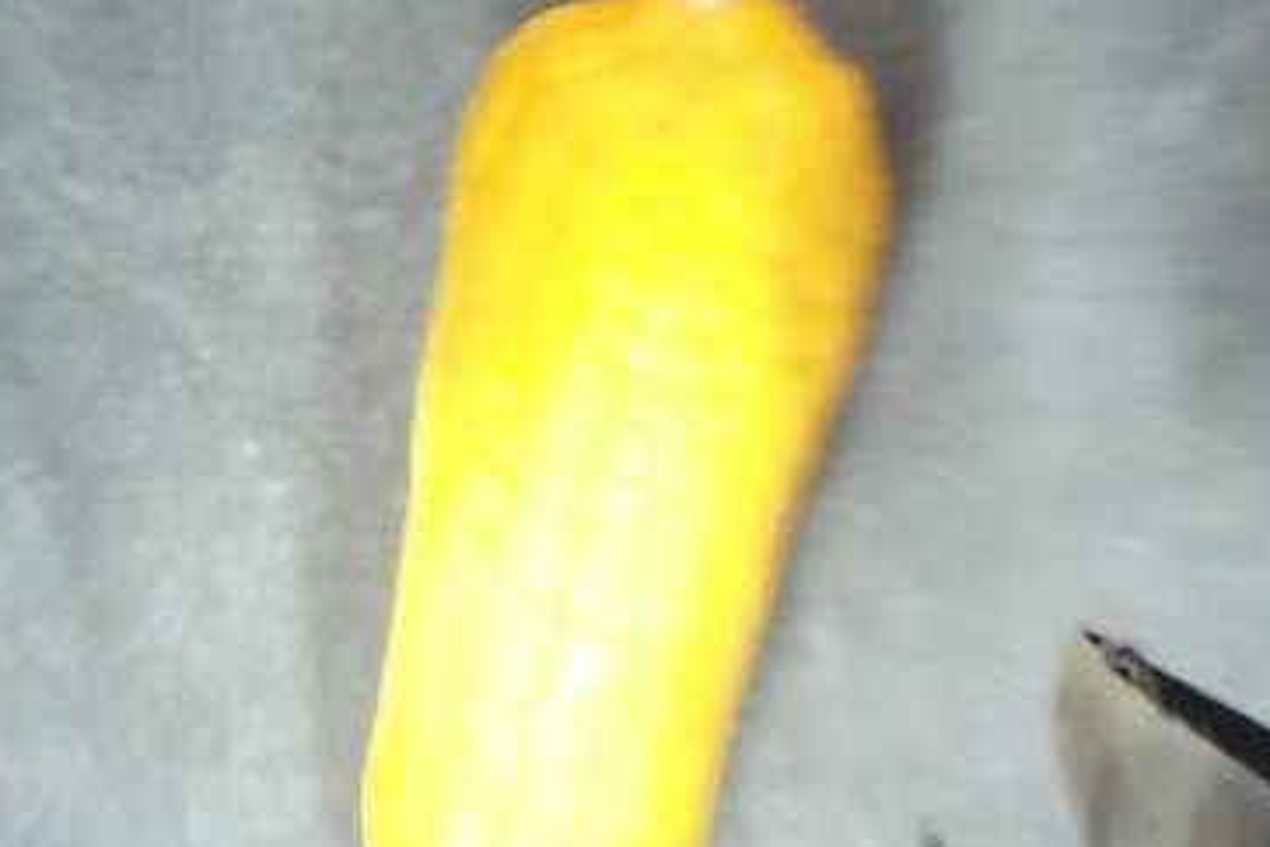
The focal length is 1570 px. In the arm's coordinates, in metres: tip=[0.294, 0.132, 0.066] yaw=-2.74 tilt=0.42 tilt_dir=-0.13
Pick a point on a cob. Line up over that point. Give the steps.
Cob: at (607, 537)
Going straight down, the gripper lands at: (641, 575)
Error right in the image ≈ -0.004 m
Error up in the image ≈ 0.004 m
Image right, in the arm's axes = (cos(yaw), sin(yaw)) = (cos(-2.74), sin(-2.74)) = (-0.920, -0.391)
Image up, in the arm's axes = (-sin(yaw), cos(yaw)) = (0.391, -0.920)
Move = error right · image right + error up · image up = -0.004 · (-0.920, -0.391) + 0.004 · (0.391, -0.920) = (0.005, -0.002) m
Goal = tip + move = (0.294, 0.132) + (0.005, -0.002) = (0.299, 0.130) m
Length of the move = √(0.005² + (-0.002)²) = 0.005 m
Already lined up (within 0.02 m)? 0.005 < 0.02, so yes
